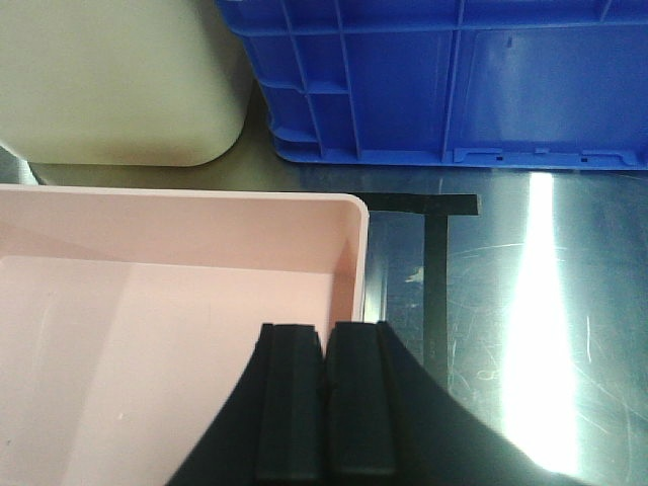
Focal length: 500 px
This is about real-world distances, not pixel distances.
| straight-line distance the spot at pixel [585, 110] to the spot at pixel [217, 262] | 275 mm |
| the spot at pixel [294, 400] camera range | 85 mm |
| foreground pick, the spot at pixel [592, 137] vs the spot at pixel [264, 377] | the spot at pixel [264, 377] |
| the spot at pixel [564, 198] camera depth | 367 mm |
